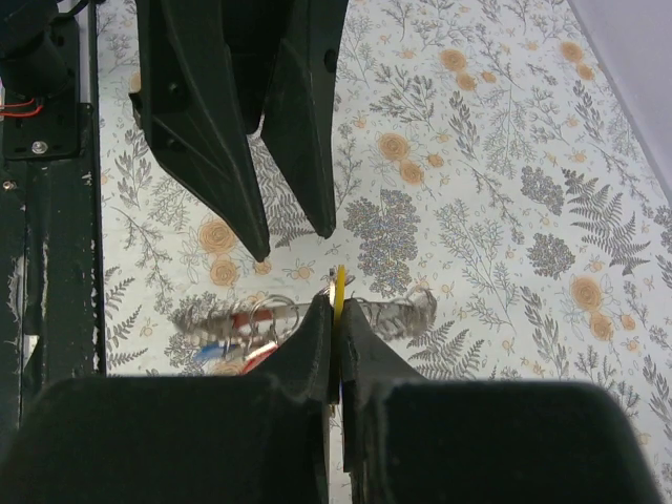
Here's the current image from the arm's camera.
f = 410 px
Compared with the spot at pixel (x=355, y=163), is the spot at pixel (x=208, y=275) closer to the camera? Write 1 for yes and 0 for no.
1
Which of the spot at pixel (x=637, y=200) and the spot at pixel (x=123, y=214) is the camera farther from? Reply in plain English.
The spot at pixel (x=637, y=200) is further.
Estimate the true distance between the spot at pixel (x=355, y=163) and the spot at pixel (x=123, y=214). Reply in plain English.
approx 262 millimetres
